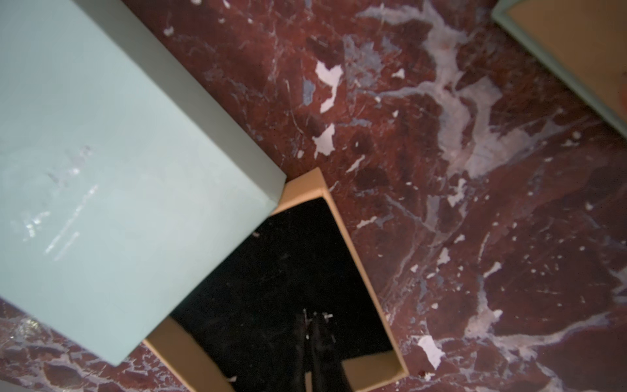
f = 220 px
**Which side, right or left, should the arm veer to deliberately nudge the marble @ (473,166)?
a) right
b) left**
a) right

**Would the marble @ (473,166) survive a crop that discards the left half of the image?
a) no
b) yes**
b) yes

